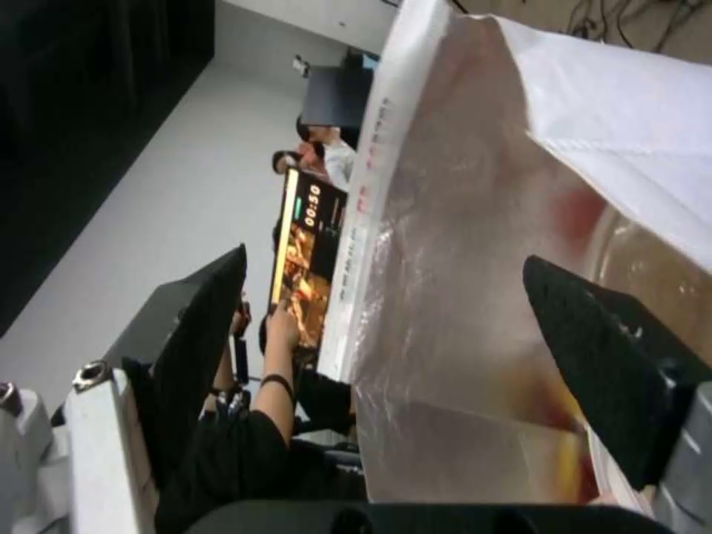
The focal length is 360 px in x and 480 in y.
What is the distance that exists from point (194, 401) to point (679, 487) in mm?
114

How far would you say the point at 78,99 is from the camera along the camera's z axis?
11.933 feet

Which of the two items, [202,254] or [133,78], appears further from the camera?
[133,78]

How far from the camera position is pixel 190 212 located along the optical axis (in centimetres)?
337.3

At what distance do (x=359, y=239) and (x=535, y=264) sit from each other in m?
0.170

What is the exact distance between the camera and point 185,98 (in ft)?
13.461

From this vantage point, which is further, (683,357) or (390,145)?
(390,145)

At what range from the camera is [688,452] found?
69 millimetres

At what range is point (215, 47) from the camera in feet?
15.333

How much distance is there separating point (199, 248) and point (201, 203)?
41.8cm

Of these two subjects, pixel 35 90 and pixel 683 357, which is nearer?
pixel 683 357

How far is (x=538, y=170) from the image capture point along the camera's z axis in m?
0.298

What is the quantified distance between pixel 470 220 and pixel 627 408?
9.67 inches

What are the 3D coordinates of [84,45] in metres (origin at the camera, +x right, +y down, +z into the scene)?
(-2.659, -1.656, 3.470)

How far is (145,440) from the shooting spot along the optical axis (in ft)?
0.282

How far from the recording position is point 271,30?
15.064 feet

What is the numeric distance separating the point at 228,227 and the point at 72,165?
1.448 m

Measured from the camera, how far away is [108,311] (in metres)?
2.752

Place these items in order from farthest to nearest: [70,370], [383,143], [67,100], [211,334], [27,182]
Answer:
[67,100]
[27,182]
[70,370]
[383,143]
[211,334]

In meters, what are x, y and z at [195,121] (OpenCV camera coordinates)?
(-1.782, -1.249, 3.976)

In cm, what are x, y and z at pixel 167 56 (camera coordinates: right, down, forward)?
(-231.9, -197.9, 437.9)

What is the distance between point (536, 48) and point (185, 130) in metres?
4.278

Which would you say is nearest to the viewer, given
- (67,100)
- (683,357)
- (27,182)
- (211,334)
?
(683,357)
